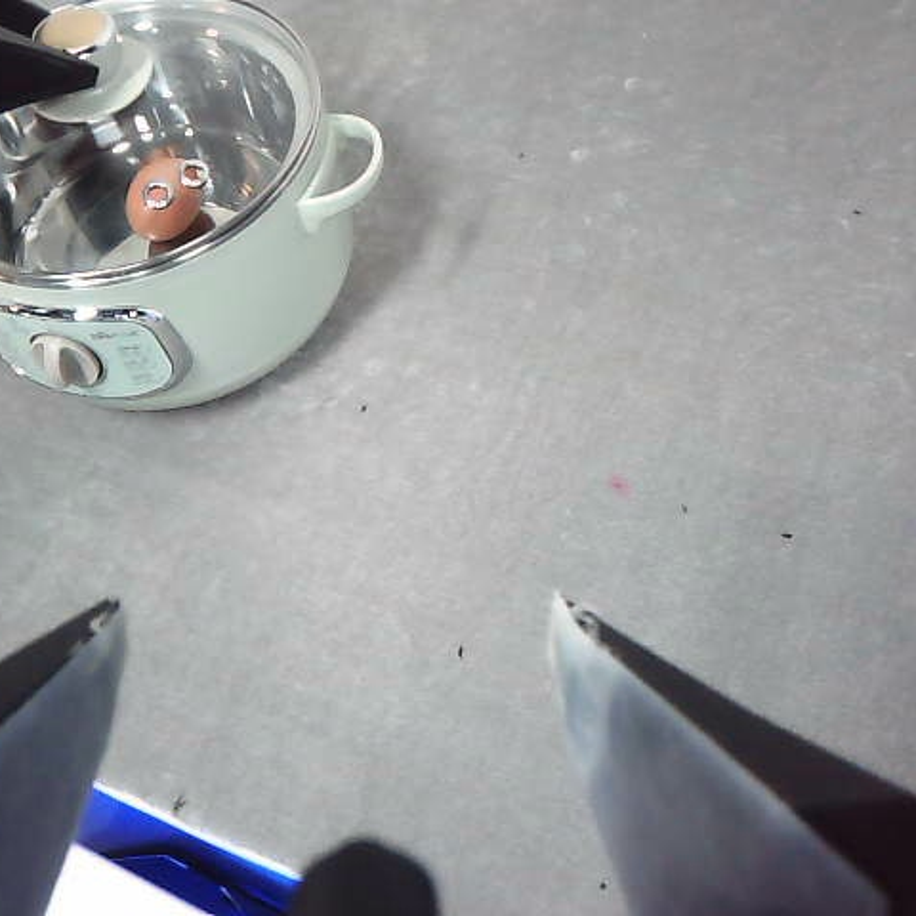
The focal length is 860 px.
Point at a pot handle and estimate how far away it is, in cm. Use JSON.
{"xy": [344, 124], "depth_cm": 48.6}
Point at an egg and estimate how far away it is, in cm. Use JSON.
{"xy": [166, 195], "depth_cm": 52.5}
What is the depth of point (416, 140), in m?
0.640
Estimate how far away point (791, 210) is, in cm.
56.3
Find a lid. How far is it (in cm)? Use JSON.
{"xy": [208, 84], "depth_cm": 53.1}
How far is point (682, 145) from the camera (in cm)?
60.3
